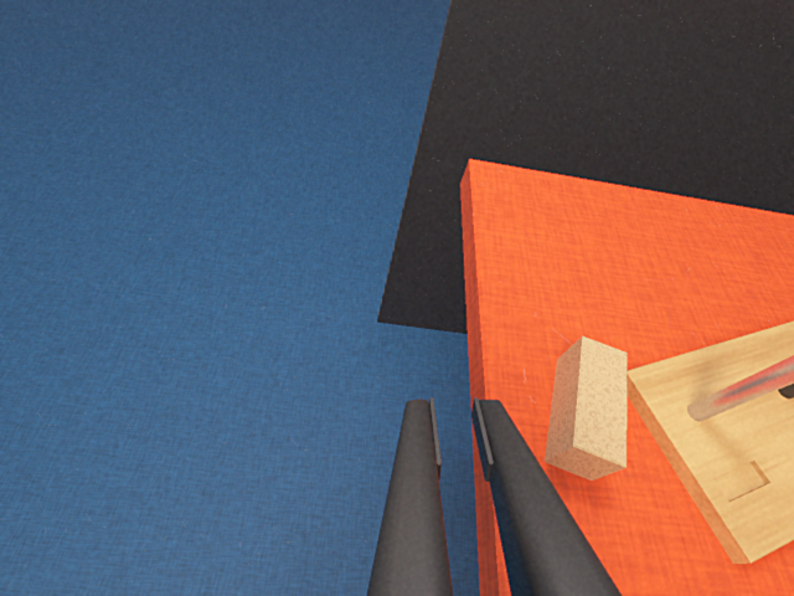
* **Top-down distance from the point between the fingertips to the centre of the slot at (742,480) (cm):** 18 cm
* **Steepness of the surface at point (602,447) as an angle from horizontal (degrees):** 1 degree
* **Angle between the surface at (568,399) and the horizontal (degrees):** 90 degrees
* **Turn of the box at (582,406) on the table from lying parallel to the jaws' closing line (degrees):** 70 degrees
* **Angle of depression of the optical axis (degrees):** 55 degrees
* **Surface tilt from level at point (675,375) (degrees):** 0 degrees
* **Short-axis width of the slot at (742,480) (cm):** 1 cm
